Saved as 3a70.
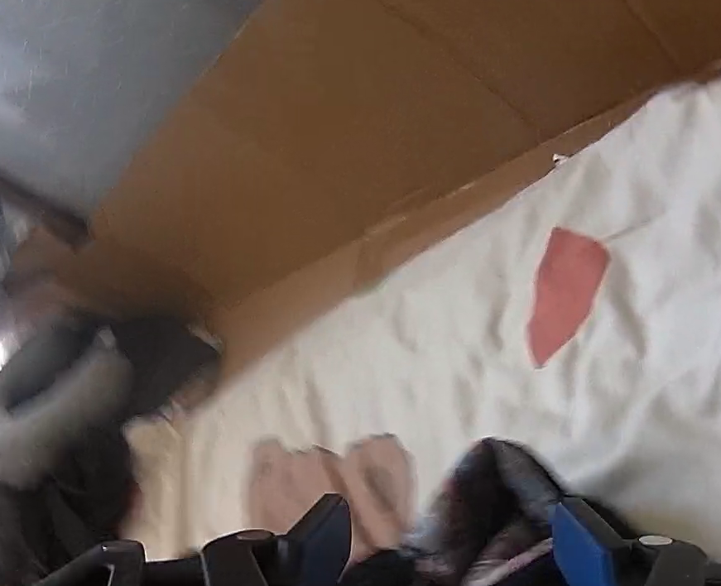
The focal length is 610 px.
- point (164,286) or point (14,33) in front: Point (14,33).
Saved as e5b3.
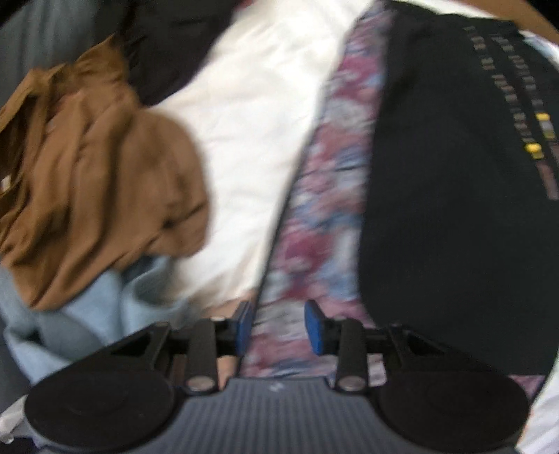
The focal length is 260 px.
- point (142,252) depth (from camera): 22.9 cm.
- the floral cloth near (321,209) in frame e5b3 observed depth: 21.5 cm.
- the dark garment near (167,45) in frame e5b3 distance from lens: 23.4 cm.
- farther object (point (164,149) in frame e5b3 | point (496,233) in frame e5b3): Point (164,149) in frame e5b3.
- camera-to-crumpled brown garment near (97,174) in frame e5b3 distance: 20.8 cm.
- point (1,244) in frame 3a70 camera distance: 73.1 cm.
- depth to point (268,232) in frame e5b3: 22.0 cm.
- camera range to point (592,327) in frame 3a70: 29.4 cm.
